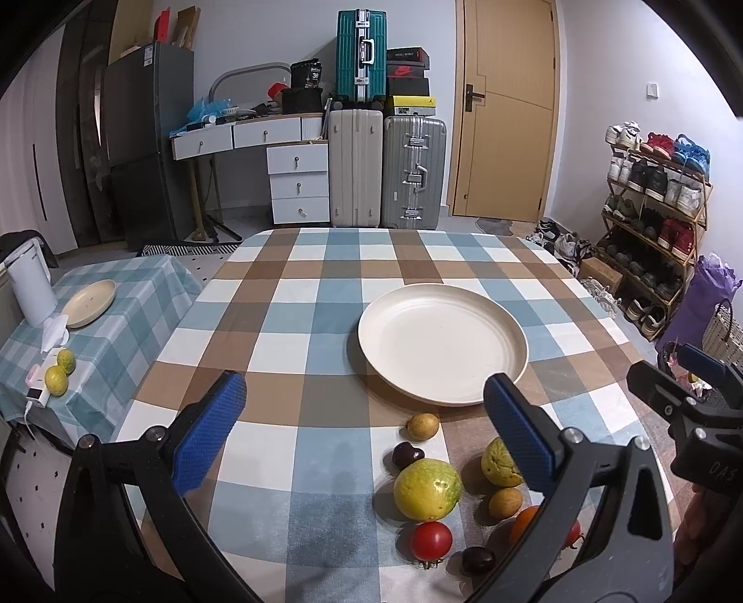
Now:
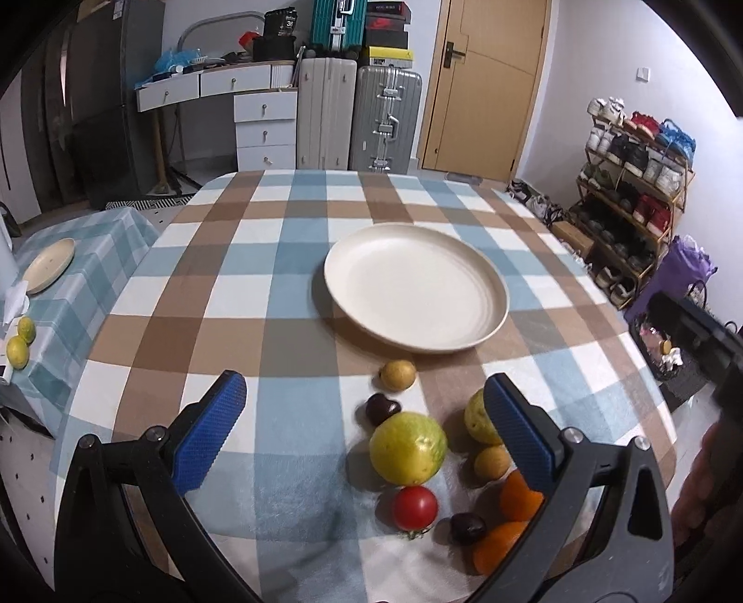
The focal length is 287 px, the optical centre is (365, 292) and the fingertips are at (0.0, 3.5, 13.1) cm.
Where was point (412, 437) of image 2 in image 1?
[430, 480]
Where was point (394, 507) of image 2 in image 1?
[412, 539]
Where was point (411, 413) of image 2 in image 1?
[432, 459]
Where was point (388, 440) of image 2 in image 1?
[409, 482]
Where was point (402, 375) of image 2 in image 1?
[426, 426]
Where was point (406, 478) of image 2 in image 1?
[423, 515]
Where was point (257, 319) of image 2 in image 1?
[296, 374]
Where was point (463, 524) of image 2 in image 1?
[474, 557]
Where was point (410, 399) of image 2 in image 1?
[433, 447]
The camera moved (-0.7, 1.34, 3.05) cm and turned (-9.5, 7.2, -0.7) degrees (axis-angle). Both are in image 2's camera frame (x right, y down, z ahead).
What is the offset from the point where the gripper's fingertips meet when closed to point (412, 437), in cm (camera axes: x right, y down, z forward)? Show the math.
Match in image 1: (430, 480)
Lens distortion: too large to triangulate
Estimated depth: about 16.2 cm
Right of the camera: about 2.9 cm
Down from the camera: about 9.1 cm
From the fingertips = (right, down, depth) - fingertips = (2.9, 9.1, 16.2) - (0.0, 3.5, 13.1) = (2.9, 5.6, 3.1) cm
If I closed now, would that point be between the fingertips? no
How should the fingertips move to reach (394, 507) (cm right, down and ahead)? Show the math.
Match in image 1: (412, 539)
Lens distortion: too large to triangulate
Estimated depth: about 14.5 cm
Right of the camera: about 1.9 cm
Down from the camera: about 13.8 cm
From the fingertips = (right, down, depth) - fingertips = (1.9, 13.8, 14.5) - (0.0, 3.5, 13.1) = (1.9, 10.3, 1.4) cm
If I closed now, would that point be between the fingertips? no
